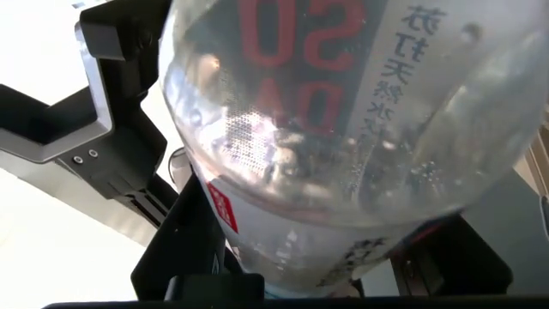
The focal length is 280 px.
> How far away from the viewer does the surface at (156, 161) sit?
1: 96 millimetres
2: 162 millimetres
3: 275 millimetres
3
> How much farther away does the surface at (532, 228) sit than the surface at (111, 87)?
1: 1736 millimetres
2: 838 millimetres
2
> What depth would a depth sensor at the camera report for the surface at (105, 19)?
1: 233 millimetres
2: 477 millimetres
3: 163 millimetres
4: 333 millimetres
3
> Camera distance of the surface at (485, 223)?
1: 1158 millimetres
2: 2308 millimetres
3: 4600 millimetres
1
> How much is the distance from the surface at (532, 228) to the surface at (111, 87)?
1: 2526 millimetres
2: 1417 millimetres
2
> What's the depth of the surface at (521, 215) in this frame?
1: 522 millimetres
2: 757 millimetres
3: 1588 millimetres
4: 1096 millimetres
4
> Tell me the distance from the viewpoint to the surface at (91, 125).
1: 60 millimetres
2: 95 millimetres
3: 233 millimetres
4: 149 millimetres
3
